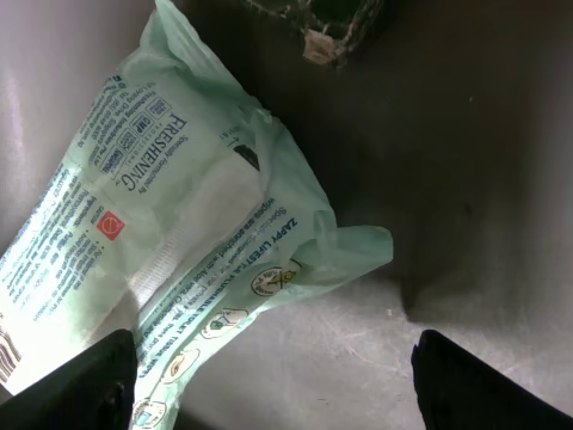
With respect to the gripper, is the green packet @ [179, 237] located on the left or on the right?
left
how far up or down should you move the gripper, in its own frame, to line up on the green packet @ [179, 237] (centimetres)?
up 2.9
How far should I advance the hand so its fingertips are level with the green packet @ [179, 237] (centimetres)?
0.6
